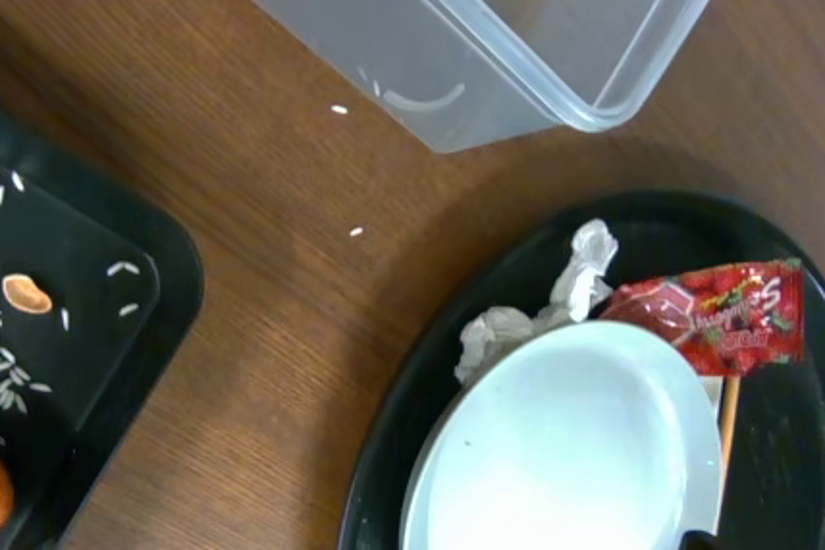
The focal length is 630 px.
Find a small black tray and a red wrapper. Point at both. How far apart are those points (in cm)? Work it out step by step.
Small black tray: at (802, 477), depth ≈ 39.1 cm
Red wrapper: at (725, 309), depth ≈ 31.8 cm
Gap across the image ≈ 13.6 cm
Depth gap = 39.1 - 31.8 = 7.3 cm
Distance = sqrt(gap across the image^2 + depth gap^2) = sqrt(13.6^2 + 7.3^2) = 15.4 cm
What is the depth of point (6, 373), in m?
0.21
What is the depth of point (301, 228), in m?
0.25
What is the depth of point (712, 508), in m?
0.33
